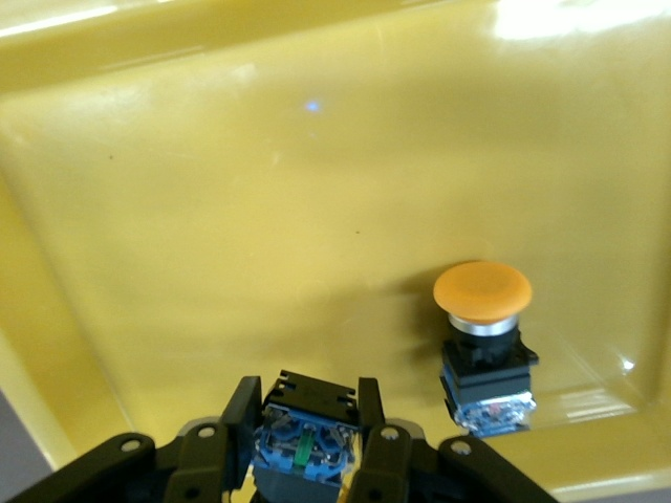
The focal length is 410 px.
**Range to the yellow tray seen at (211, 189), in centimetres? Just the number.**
17.3

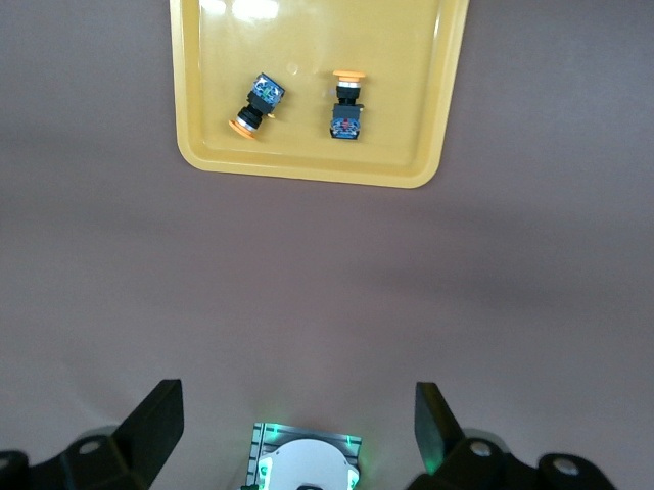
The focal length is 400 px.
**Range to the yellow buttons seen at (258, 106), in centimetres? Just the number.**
48.0

